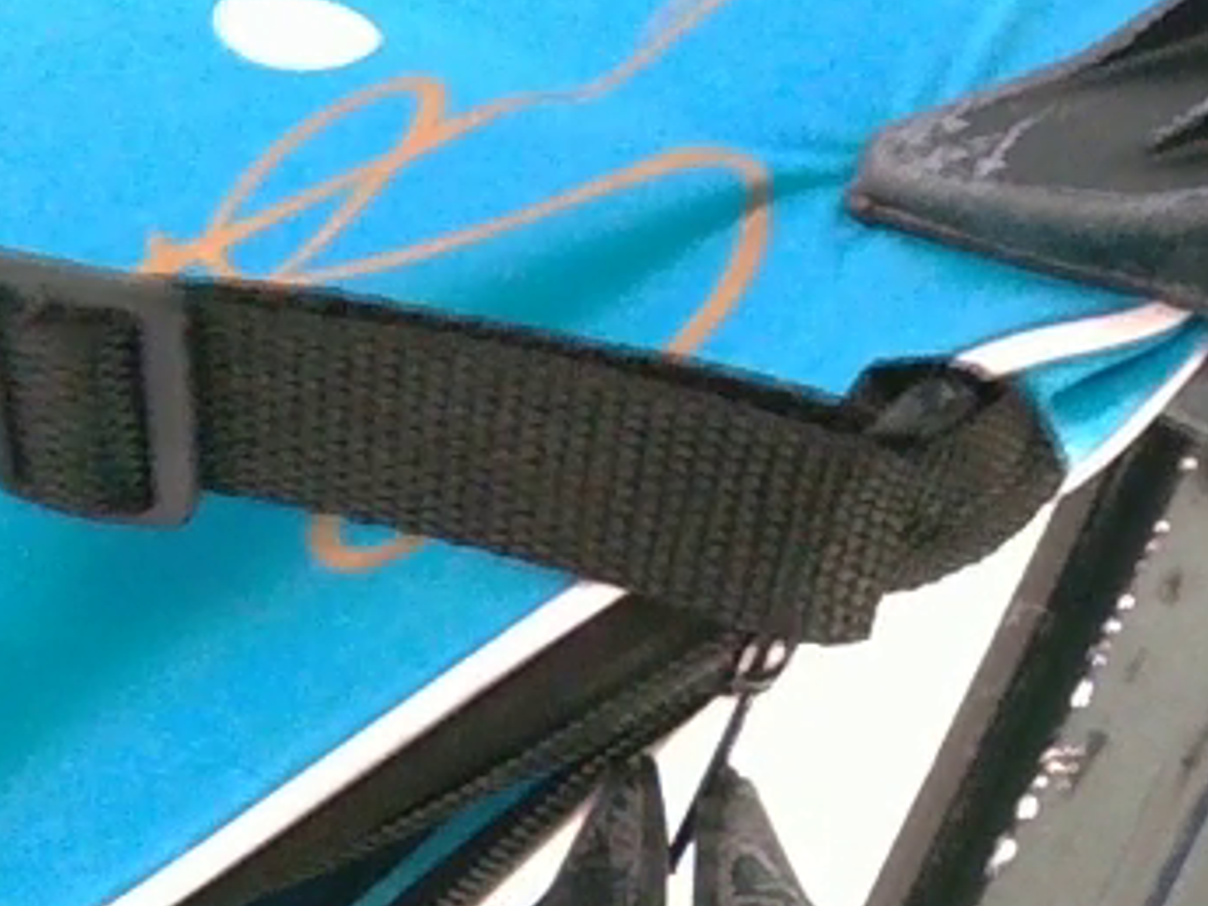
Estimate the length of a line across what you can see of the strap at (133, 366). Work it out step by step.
Actual span ≈ 2.1 cm
Edge pixels: (116, 517), (144, 278)
Span in the image = sqrt((144 - 116)^2 + (517 - 278)^2) = 241 px
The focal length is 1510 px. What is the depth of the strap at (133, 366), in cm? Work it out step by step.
Distance from the camera = focal length * actual span / span in the image = 1510 * 2.1 / 241 = 13.2 cm
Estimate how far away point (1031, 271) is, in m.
0.159
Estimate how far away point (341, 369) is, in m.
0.129
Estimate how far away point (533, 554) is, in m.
0.132
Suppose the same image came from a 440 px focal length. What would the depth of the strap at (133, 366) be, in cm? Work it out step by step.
Distance from the camera = focal length * actual span / span in the image = 440 * 2.1 / 241 = 3.8 cm
